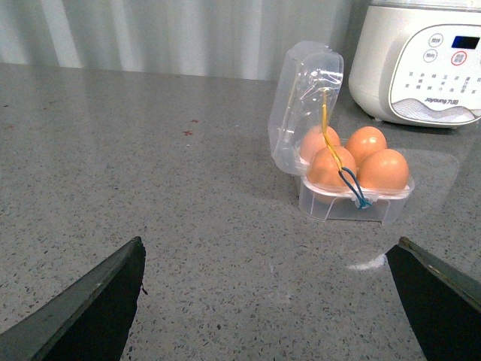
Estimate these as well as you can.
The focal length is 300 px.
The box at pixel (331, 205) closer than 200 millimetres to the fingertips?
yep
